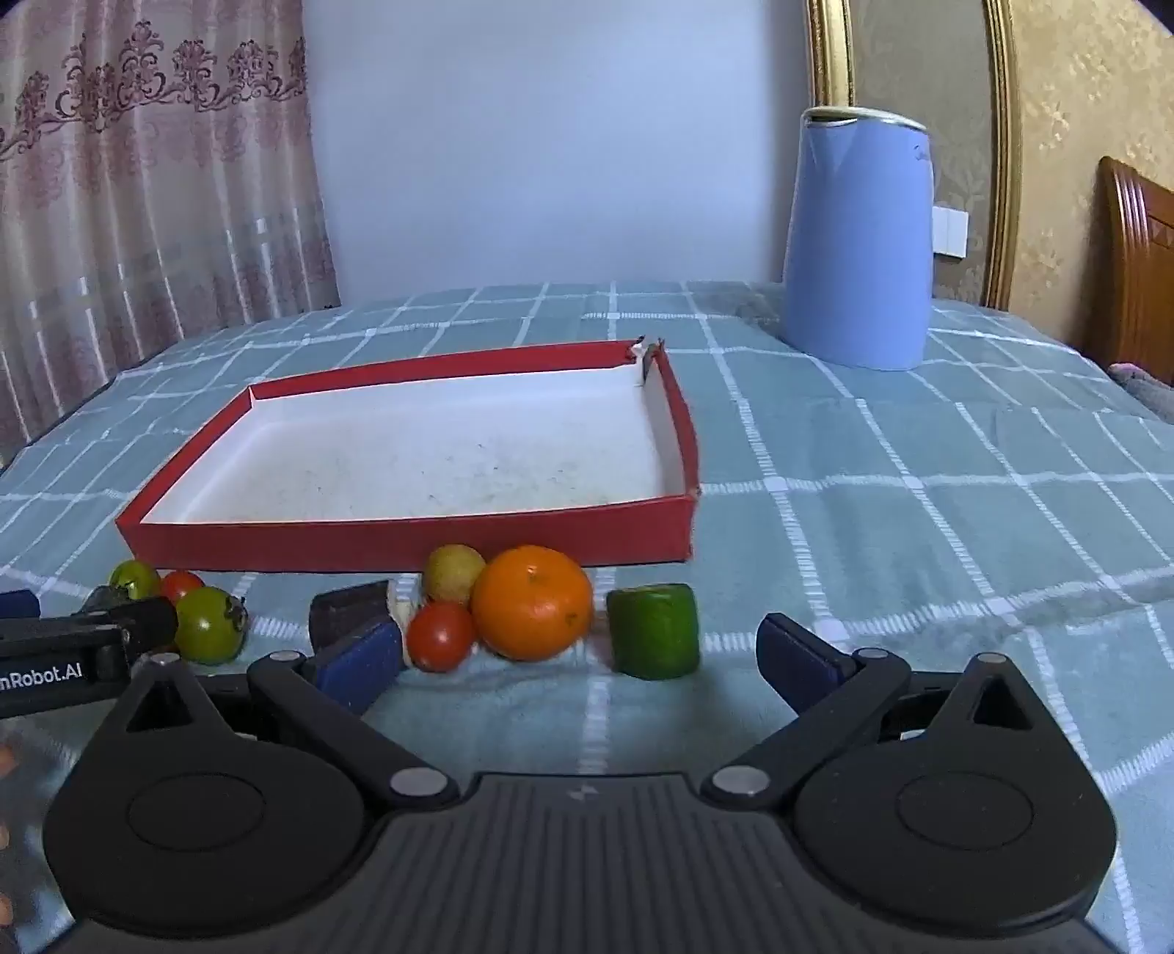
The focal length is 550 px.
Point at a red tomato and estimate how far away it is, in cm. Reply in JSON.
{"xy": [441, 635], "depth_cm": 18.8}
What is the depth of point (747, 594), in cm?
22.1
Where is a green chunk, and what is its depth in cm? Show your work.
Pixel: (654, 630)
Endpoints: (610, 638), (699, 628)
Size in the image = √((699 − 610)² + (638 − 628)²) = 90 px
Physical size ≈ 3.0 cm
Depth = focal length × physical size / size in the image = 550 × 3.0 / 90 = 18.3 cm
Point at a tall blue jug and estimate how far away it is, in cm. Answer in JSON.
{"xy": [855, 243], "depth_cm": 38.2}
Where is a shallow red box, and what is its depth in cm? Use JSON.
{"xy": [412, 540], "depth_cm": 22.9}
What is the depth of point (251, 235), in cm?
110.2
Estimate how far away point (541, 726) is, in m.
0.167
